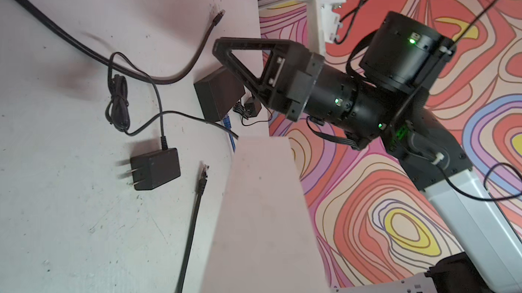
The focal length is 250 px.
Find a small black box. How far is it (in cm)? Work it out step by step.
Pixel: (220, 88)
Edges: (208, 75), (229, 110)
Span in pixels = sqrt((229 - 208)^2 + (110 - 75)^2) = 41 px
Actual span: about 7.1 cm
Distance from the camera = focal length * actual span / span in pixels = 250 * 7.1 / 41 = 43.3 cm
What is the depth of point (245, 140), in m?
0.102
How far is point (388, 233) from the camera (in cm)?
69.6
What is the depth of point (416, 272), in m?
0.672
